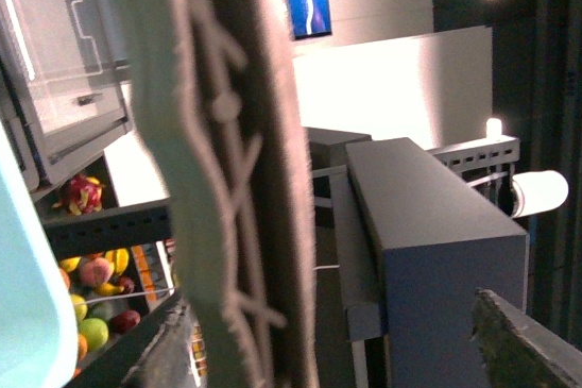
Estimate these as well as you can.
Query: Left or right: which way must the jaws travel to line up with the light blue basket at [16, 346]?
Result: left
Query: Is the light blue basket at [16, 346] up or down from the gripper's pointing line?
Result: down
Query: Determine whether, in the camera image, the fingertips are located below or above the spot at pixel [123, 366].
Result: above
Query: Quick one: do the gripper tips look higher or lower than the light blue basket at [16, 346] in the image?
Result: higher
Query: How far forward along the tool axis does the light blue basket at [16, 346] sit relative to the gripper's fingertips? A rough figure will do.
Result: 8 centimetres
